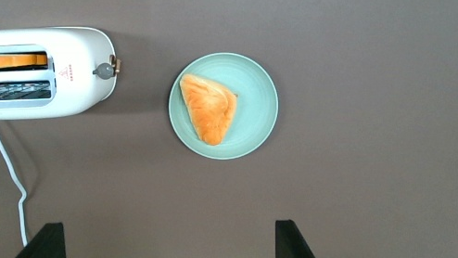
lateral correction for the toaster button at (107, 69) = left
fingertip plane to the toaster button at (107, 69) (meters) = 0.380
